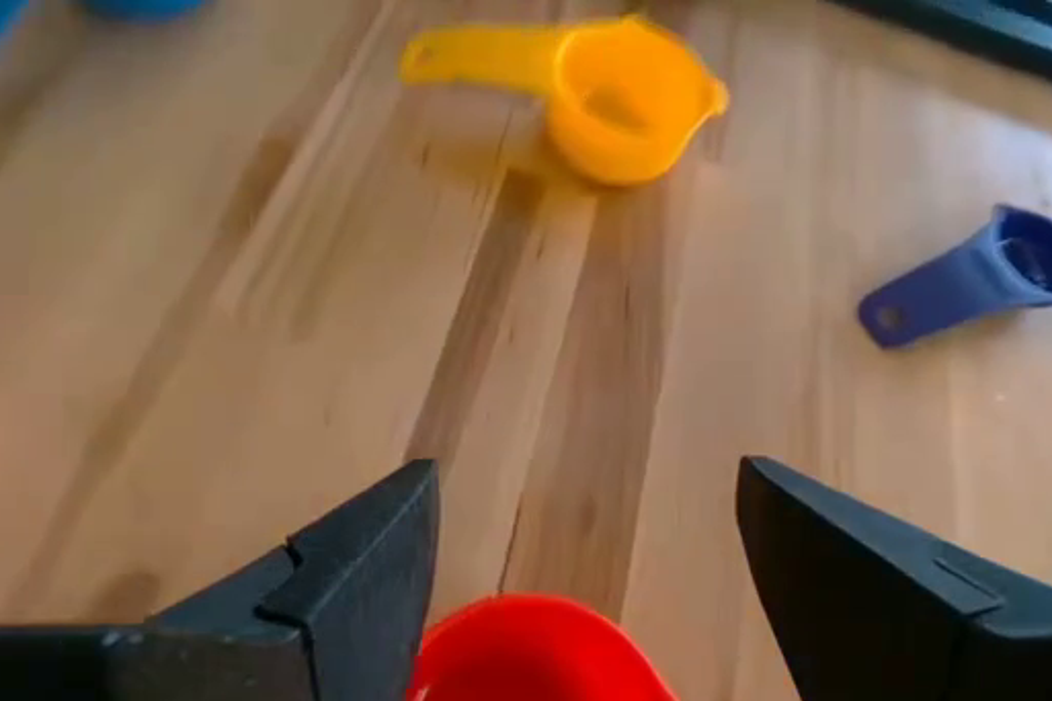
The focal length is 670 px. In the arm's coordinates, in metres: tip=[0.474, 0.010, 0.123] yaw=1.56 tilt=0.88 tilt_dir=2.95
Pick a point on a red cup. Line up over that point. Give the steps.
Red cup: pixel (532, 669)
Going straight down, the gripper lands at: (497, 592)
Error right in the image: about 0.014 m
Error up in the image: about -0.020 m
Image right, in the arm's axes = (cos(yaw), sin(yaw)) = (cos(1.56), sin(1.56)) = (0.011, 1.000)
Image up, in the arm's axes = (-sin(yaw), cos(yaw)) = (-1.000, 0.011)
Move = error right * image right + error up * image up = 0.014 * (0.011, 1.000) + (-0.020) * (-1.000, 0.011) = (0.020, 0.014) m
New position = tip + move = (0.474, 0.010) + (0.020, 0.014) = (0.494, 0.024) m
Distance to move = sqrt(0.020^2 + 0.014^2) = 0.024 m
Lined up already (within 0.02 m)? 0.024 >= 0.02, so no
